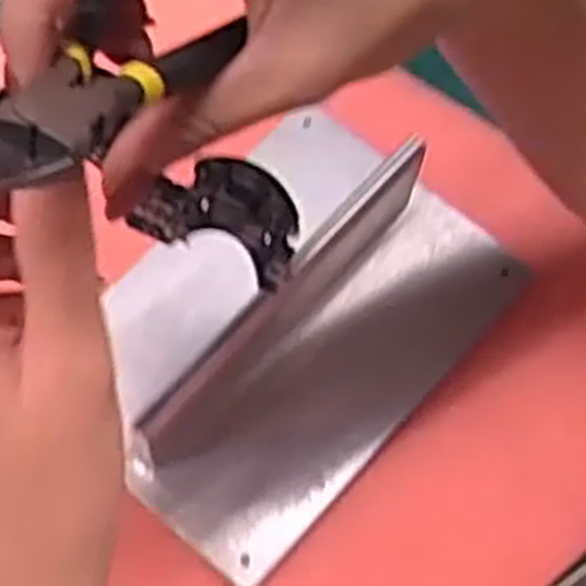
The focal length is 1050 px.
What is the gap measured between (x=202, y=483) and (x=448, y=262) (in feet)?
0.51

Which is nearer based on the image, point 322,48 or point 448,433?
point 322,48

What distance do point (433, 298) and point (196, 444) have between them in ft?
0.42

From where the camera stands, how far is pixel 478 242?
502 millimetres

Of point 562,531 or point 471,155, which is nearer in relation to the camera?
point 562,531

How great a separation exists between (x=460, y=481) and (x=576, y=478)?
51 millimetres

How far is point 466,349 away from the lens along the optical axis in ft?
1.57

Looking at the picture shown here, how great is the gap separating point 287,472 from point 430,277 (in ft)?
0.38

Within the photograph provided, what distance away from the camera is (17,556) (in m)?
0.24

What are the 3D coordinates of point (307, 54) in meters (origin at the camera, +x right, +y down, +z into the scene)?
(0.003, -0.059, 0.269)

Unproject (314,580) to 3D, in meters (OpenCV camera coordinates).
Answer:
(0.010, 0.129, 0.463)

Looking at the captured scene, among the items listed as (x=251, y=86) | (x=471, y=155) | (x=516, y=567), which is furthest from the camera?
(x=471, y=155)

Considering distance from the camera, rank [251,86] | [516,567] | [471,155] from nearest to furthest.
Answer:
[251,86] → [516,567] → [471,155]

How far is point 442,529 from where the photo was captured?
1.538 ft

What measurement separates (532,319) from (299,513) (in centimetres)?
14.1

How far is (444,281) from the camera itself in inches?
19.44

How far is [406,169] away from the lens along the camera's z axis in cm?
46.3

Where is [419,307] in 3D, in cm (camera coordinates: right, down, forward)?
(5.8, 0.7, 48.7)

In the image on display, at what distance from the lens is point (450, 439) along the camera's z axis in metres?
0.47

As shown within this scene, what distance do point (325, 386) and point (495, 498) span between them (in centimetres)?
9.1

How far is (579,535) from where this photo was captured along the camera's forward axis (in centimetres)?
46.6

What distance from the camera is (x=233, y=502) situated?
0.44 meters
